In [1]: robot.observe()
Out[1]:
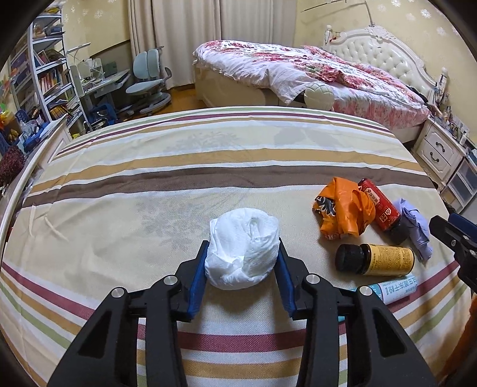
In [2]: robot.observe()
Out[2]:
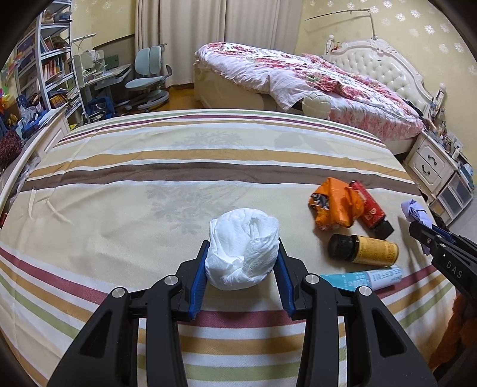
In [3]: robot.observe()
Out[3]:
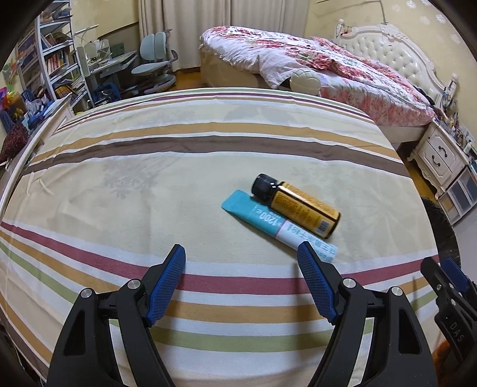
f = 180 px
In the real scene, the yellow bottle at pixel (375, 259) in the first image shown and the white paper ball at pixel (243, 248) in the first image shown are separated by 9.4 cm, point to point.
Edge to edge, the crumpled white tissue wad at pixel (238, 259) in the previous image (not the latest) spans 3.8 cm.
